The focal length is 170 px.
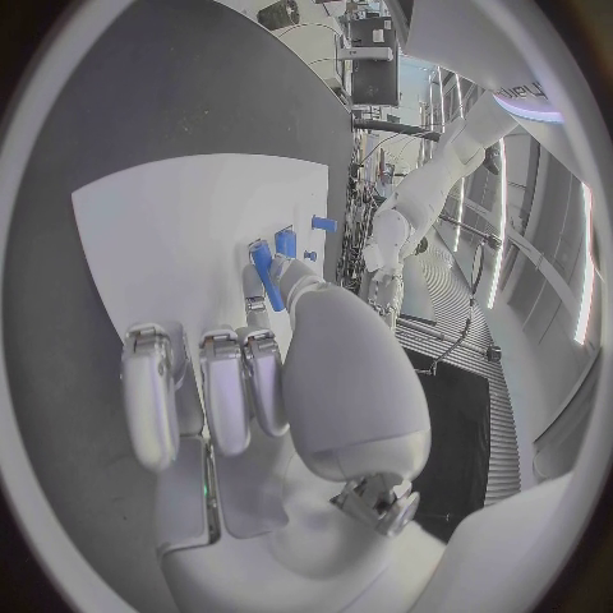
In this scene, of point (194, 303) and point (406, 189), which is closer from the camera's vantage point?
point (194, 303)

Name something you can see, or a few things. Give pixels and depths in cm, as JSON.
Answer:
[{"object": "board", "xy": [152, 230], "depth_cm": 7.8}]

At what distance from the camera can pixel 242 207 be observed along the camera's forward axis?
0.471ft

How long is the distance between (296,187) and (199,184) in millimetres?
152

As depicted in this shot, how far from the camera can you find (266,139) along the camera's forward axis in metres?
0.148

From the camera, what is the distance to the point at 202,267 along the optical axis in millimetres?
119

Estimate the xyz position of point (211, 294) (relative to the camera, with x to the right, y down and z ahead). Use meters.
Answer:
(-0.075, -0.008, 0.133)

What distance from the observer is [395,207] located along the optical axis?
347 millimetres

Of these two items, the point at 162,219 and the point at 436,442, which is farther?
the point at 436,442

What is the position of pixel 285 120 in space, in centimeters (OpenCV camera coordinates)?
(-1.9, -18.3, 16.6)

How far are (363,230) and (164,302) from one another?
757 millimetres

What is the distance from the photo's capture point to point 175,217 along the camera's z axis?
0.091 m

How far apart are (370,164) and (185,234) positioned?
91.5 centimetres

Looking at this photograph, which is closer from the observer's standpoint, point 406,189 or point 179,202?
point 179,202

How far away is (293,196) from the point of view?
21.8 centimetres

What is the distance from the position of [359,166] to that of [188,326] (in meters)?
0.673

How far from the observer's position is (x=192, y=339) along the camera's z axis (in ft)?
0.398

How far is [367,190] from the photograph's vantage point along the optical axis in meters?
0.719
